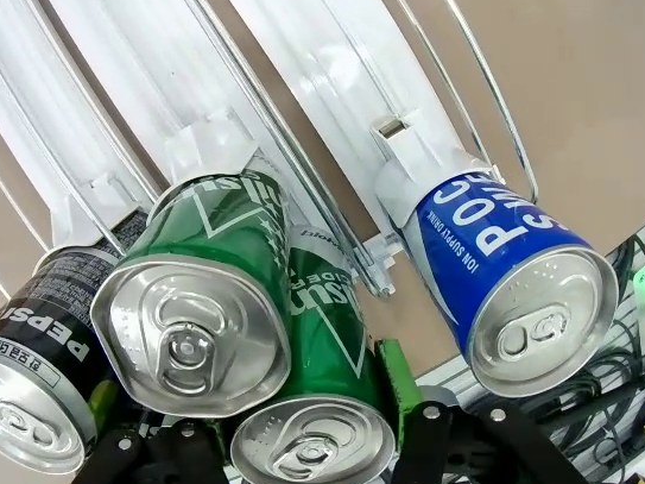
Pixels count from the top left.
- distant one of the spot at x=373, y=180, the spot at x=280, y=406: the spot at x=373, y=180
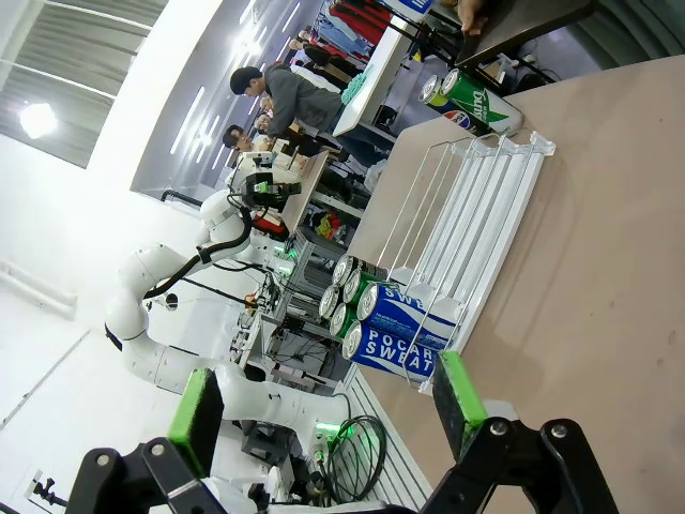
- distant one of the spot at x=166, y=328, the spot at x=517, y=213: the spot at x=166, y=328
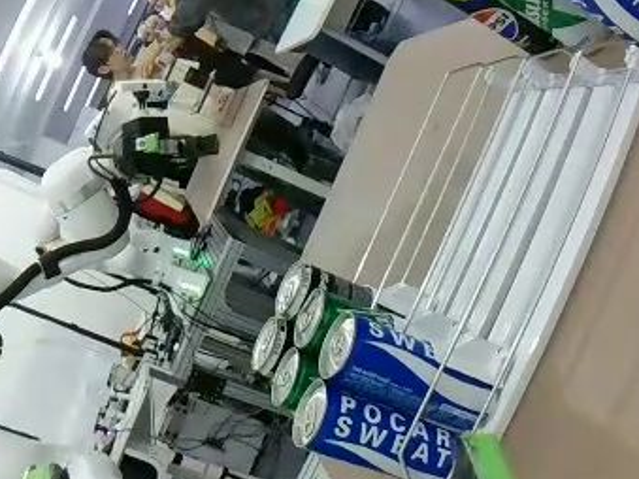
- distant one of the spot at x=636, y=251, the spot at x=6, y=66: the spot at x=6, y=66
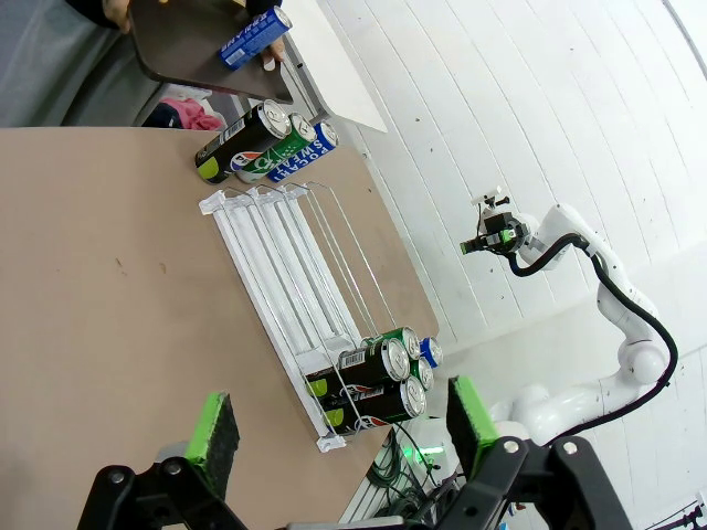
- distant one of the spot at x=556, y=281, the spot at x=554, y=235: the spot at x=556, y=281
